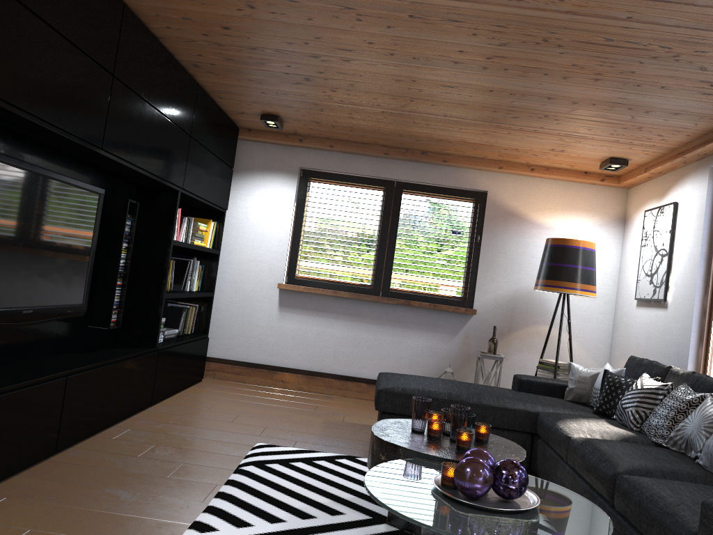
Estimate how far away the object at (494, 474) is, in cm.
230.0
